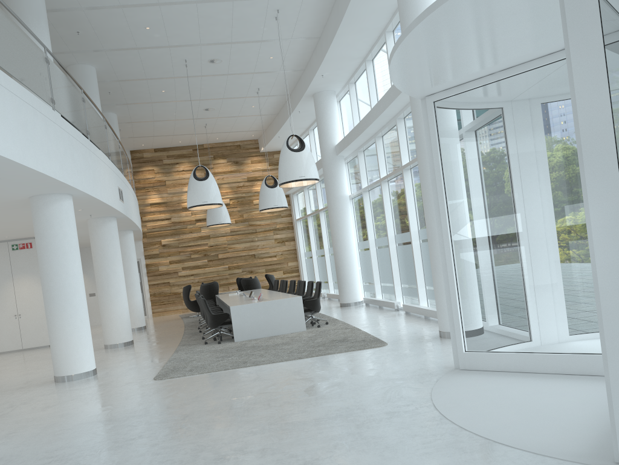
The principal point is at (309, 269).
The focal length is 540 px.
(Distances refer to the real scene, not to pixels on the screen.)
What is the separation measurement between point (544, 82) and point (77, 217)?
10.2 m

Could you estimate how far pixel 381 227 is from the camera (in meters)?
14.0

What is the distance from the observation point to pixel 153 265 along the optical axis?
21.5m

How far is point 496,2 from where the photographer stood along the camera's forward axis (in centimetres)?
385

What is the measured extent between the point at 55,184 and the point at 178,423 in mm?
4636

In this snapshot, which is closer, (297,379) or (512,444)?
(512,444)

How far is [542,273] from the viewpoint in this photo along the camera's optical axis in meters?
5.43

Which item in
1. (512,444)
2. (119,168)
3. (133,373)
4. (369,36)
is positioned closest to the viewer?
(512,444)

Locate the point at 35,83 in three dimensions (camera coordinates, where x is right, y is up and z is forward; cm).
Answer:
(-386, 261, 754)

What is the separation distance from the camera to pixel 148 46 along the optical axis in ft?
39.7

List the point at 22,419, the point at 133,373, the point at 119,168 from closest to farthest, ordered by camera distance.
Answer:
the point at 22,419 → the point at 133,373 → the point at 119,168

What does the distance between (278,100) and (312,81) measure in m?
3.35

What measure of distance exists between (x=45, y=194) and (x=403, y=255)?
25.2ft

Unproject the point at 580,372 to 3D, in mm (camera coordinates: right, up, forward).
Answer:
(2656, -1001, 5251)

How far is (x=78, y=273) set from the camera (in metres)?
9.04

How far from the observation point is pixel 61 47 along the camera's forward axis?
1157 cm

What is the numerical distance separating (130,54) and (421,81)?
9.19 meters

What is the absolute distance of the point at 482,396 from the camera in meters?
4.97

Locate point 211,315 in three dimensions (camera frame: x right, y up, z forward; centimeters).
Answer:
(-199, -94, 1091)

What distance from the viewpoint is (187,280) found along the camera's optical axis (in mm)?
21703

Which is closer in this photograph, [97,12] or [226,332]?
[97,12]

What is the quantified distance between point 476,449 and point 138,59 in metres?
12.1

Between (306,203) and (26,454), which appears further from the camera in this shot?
(306,203)
